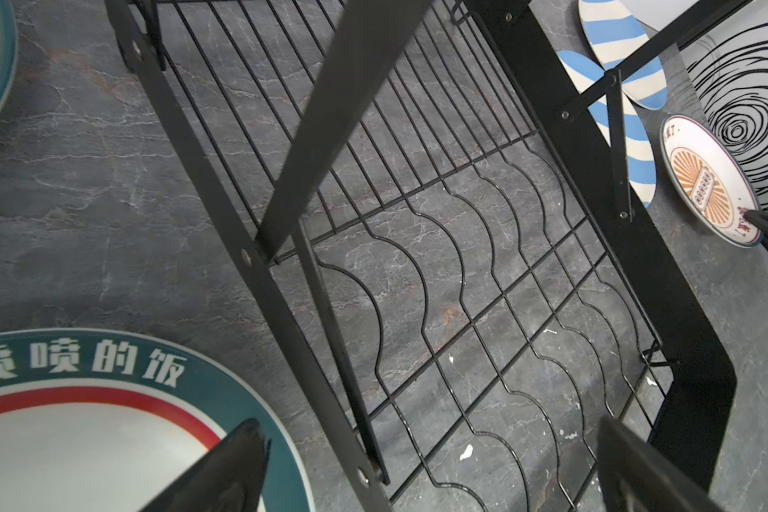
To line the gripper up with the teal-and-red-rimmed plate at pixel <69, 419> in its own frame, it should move 14 cm left and 4 cm down.
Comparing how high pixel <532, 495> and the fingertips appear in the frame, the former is lower.
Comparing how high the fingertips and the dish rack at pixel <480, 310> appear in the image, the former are lower.
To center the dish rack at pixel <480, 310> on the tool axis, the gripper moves 3 cm right and 8 cm down.
